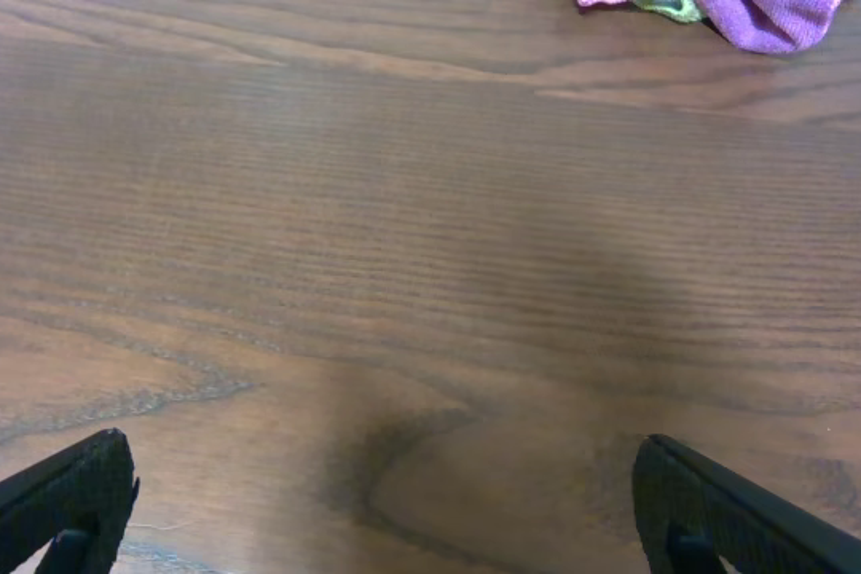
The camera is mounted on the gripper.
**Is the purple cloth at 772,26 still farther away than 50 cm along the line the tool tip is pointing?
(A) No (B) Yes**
(A) No

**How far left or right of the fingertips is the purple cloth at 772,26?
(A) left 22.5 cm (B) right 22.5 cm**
(B) right 22.5 cm

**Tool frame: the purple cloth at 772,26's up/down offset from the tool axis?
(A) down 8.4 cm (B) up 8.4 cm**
(B) up 8.4 cm

